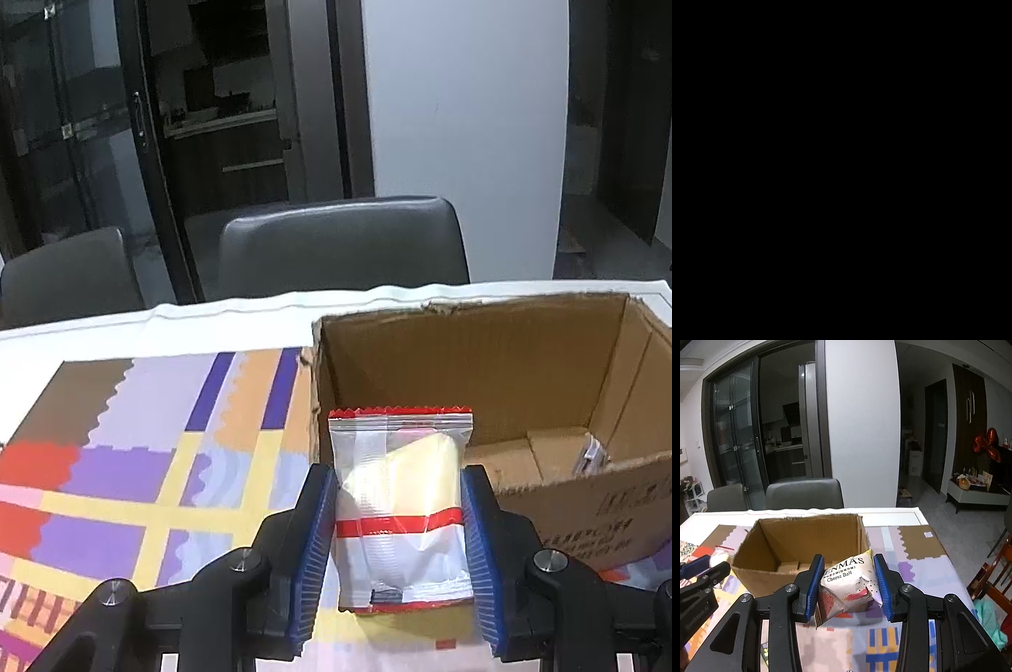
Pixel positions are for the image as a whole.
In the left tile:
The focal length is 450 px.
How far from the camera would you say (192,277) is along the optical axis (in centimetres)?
168.4

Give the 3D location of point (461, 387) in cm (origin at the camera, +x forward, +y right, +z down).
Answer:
(32.7, 9.4, 3.9)

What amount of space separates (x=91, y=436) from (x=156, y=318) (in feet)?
0.844

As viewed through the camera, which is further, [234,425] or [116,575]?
[234,425]

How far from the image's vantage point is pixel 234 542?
0.331 meters

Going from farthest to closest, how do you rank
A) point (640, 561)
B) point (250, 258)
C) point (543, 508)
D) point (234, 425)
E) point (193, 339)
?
point (250, 258)
point (193, 339)
point (234, 425)
point (640, 561)
point (543, 508)

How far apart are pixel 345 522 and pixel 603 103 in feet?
12.264

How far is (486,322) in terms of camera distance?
0.294m

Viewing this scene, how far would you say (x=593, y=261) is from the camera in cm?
218.6

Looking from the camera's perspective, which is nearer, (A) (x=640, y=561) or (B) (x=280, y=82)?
(A) (x=640, y=561)

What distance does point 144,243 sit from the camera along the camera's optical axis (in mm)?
1620

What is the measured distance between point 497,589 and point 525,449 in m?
0.322

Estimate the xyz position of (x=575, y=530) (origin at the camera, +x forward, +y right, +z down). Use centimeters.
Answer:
(19.6, 12.5, 10.3)

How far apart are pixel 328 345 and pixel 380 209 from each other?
1.323 feet

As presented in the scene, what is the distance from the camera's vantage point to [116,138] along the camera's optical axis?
1.368m

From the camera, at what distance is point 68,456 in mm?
437

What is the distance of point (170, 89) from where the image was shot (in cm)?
322.7
